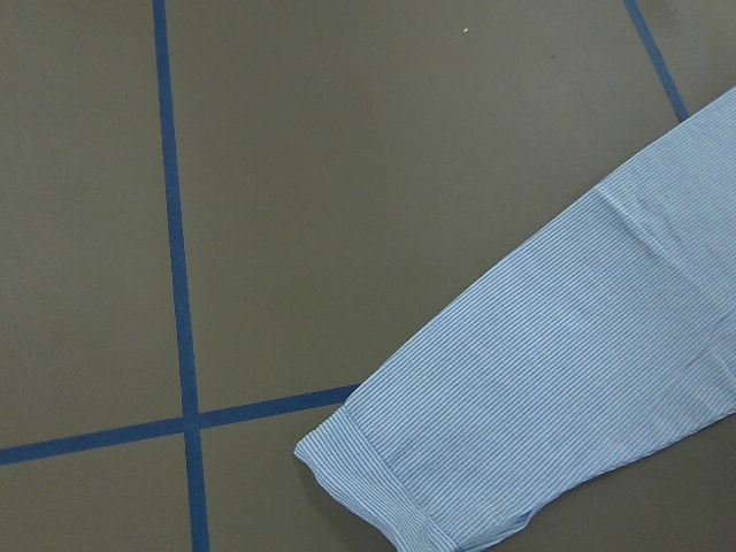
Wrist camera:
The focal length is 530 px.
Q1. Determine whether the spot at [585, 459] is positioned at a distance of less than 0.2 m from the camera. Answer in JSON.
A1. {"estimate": false}

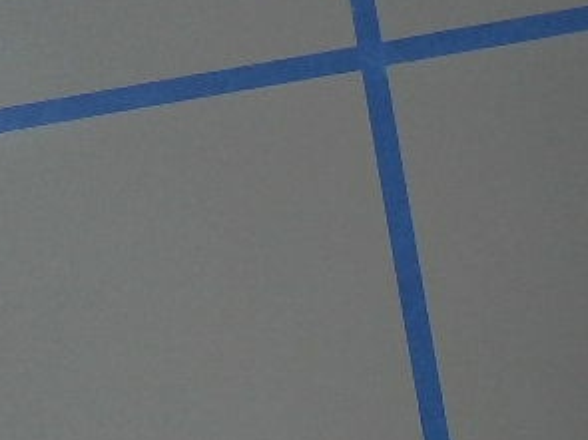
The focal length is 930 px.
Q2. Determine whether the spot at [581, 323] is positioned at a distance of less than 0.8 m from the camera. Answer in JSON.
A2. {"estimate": true}

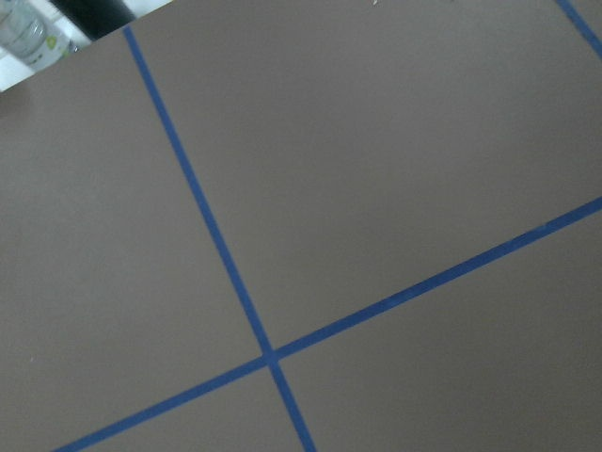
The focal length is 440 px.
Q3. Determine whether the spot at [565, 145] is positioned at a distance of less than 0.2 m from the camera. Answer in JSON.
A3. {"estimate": false}

